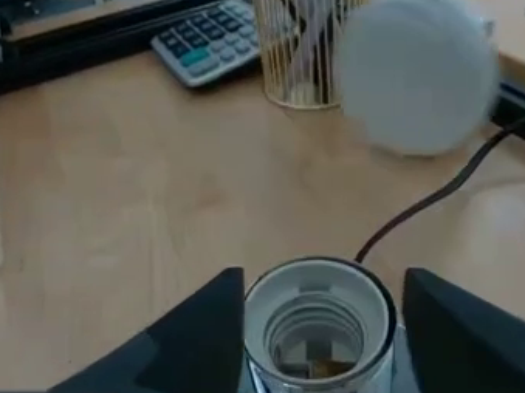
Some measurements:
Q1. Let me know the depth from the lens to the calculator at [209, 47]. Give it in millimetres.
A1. 421 mm

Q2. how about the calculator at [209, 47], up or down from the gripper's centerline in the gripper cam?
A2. up

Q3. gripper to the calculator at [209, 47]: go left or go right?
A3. left

